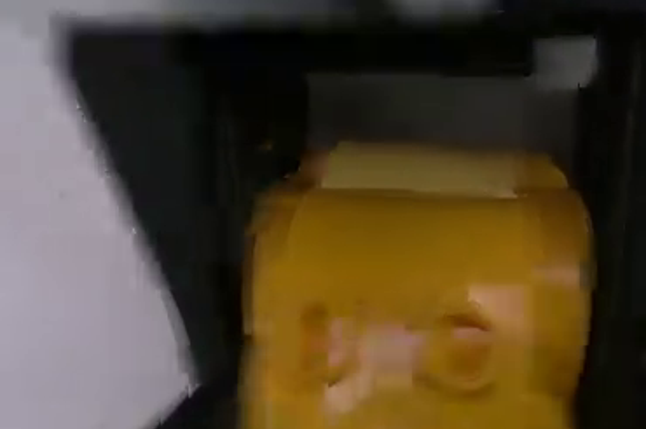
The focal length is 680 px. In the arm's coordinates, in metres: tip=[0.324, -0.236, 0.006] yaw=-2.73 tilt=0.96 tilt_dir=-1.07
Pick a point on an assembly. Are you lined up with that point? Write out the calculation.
Assembly: at (412, 351)
Where the gripper would land if lowered vertically: (430, 375)
Error right in the image: about 0.000 m
Error up in the image: about 0.000 m
Image right, in the arm's axes = (cos(yaw), sin(yaw)) = (cos(-2.73), sin(-2.73)) = (-0.916, -0.400)
Image up, in the arm's axes = (-sin(yaw), cos(yaw)) = (0.400, -0.916)
Move = error right * image right + error up * image up = 0.000 * (-0.916, -0.400) + 0.000 * (0.400, -0.916) = (0.000, 0.000) m
New position = tip + move = (0.324, -0.236) + (0.000, 0.000) = (0.324, -0.236) m
Distance to move = sqrt(0.000^2 + 0.000^2) = 0.000 m
Lined up (within 0.02 m)? 0.000 < 0.02, so yes
